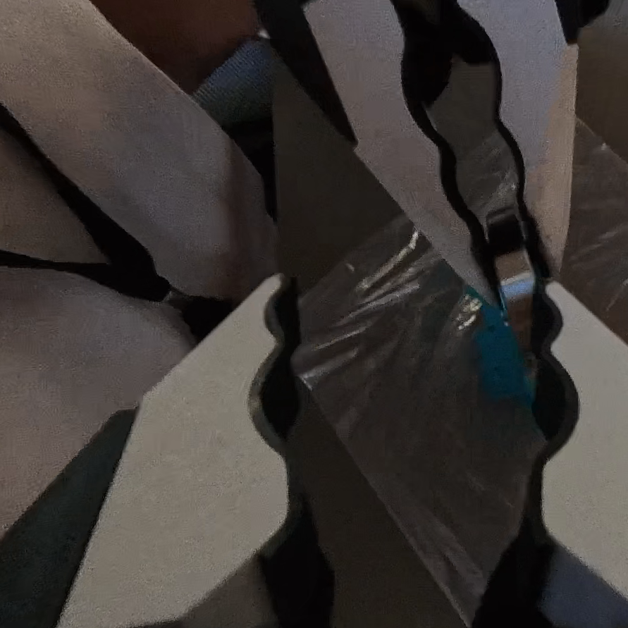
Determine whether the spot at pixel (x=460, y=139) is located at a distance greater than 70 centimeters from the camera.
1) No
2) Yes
1) No
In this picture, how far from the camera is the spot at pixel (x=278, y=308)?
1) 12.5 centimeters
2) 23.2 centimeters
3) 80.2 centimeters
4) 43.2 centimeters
1) 12.5 centimeters
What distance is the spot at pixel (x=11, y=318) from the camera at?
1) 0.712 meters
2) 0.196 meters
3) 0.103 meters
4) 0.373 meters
2) 0.196 meters
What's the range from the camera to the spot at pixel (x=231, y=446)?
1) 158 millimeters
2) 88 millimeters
2) 88 millimeters
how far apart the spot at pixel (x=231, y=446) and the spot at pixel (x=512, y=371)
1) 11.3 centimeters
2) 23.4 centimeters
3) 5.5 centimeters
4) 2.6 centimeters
1) 11.3 centimeters
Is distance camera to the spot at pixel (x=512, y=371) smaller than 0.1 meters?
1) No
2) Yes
1) No
